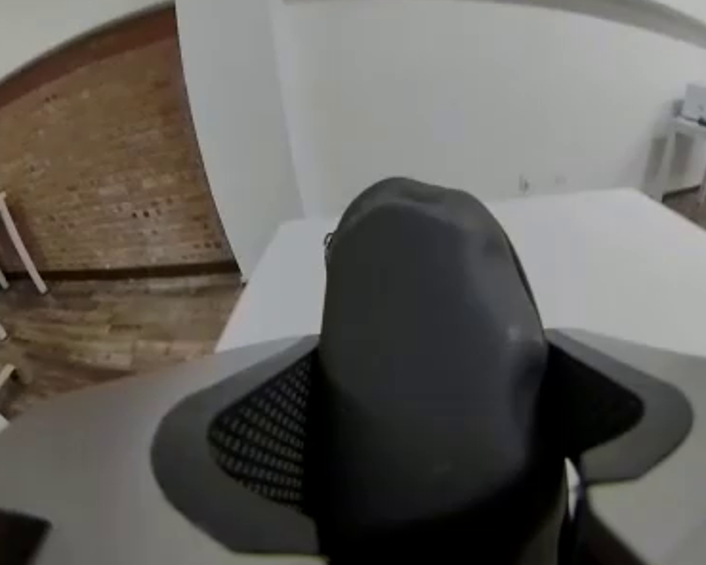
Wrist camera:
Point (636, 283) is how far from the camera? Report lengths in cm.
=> about 28.4 centimetres
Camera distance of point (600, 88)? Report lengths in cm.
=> about 94.6 centimetres
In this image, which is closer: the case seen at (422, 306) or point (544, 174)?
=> the case seen at (422, 306)
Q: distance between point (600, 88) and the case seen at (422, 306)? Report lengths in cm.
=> about 183.9 centimetres
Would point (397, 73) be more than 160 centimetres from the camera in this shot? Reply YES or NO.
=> NO
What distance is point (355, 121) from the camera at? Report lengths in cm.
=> about 111.6 centimetres
